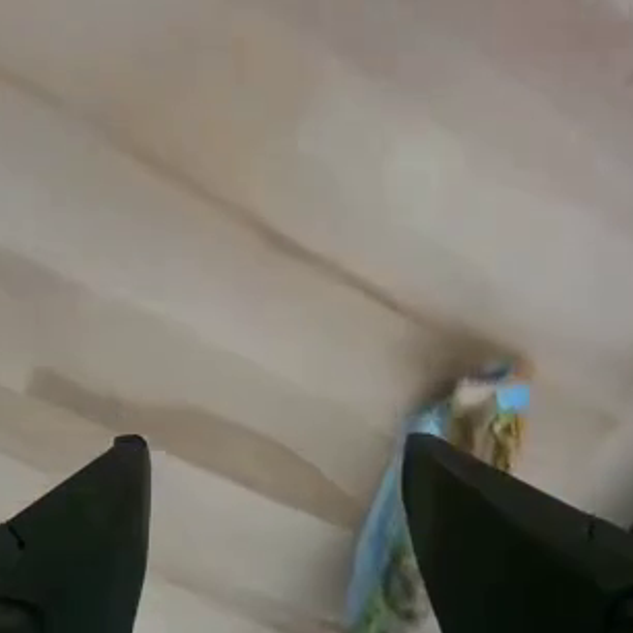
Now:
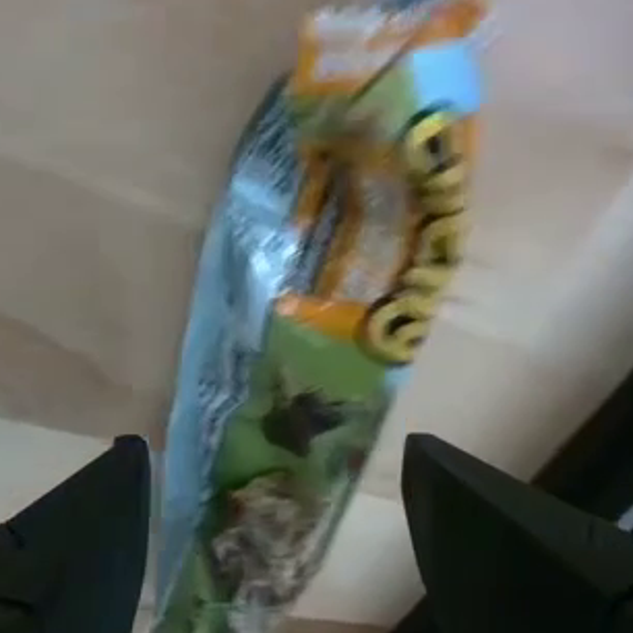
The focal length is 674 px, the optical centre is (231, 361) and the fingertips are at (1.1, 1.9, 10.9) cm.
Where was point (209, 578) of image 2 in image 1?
[383, 602]
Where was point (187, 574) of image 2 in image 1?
[369, 603]
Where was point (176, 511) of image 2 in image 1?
[366, 569]
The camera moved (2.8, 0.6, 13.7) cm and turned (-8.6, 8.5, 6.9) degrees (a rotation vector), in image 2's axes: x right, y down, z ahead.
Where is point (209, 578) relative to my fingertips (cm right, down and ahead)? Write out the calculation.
Match in image 1: (383, 602)
Lens distortion: small
Corrected for the turn = (383, 602) rotated by (8.6, -8.5, -6.9) degrees = (297, 476)
Shift in y = 476 − 578 = -102 px
Pixels from centre = 476 − 361 = 115 px
Depth = (focal length × move down − pixels from centre × move ahead) ÷ shift = (674 × 0.6 − 115 × 13.7) ÷ (-102) = (404.4 − 1575.5) ÷ (-102) = -1171.1 ÷ (-102) = 11.5 cm
Right of the camera = (x − centre x) × depth ÷ focal length = (209 − 231) × 11.5 ÷ 674 = -0.4 cm
Down from the camera = (y − centre y) × depth ÷ focal length = (578 − 361) × 11.5 ÷ 674 = 3.7 cm
Offset = (right, down, depth) − fingertips = (-0.4, 3.7, 11.5) − (1.1, 1.9, 10.9) = (-1.5, 1.8, 0.6) cm
Between the fingers? no
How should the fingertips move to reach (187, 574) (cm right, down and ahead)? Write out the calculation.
Match in image 1: (369, 603)
Lens distortion: small
Corrected for the turn = (369, 603) rotated by (8.6, -8.5, -6.9) degrees = (284, 479)
Shift in x = 284 − 187 = 97 px
Pixels from centre = 284 − 231 = 53 px
Depth = (focal length × move right − pixels from centre × move ahead) ÷ shift = (674 × 2.8 − 53 × 13.7) ÷ 97 = (1887.2 − 726.1) ÷ 97 = 1161.1 ÷ 97 = 12.0 cm
Right of the camera = (x − centre x) × depth ÷ focal length = (187 − 231) × 12.0 ÷ 674 = -0.8 cm
Down from the camera = (y − centre y) × depth ÷ focal length = (574 − 361) × 12.0 ÷ 674 = 3.8 cm
Offset = (right, down, depth) − fingertips = (-0.8, 3.8, 12.0) − (1.1, 1.9, 10.9) = (-1.9, 1.9, 1.1) cm
Between the fingers? no
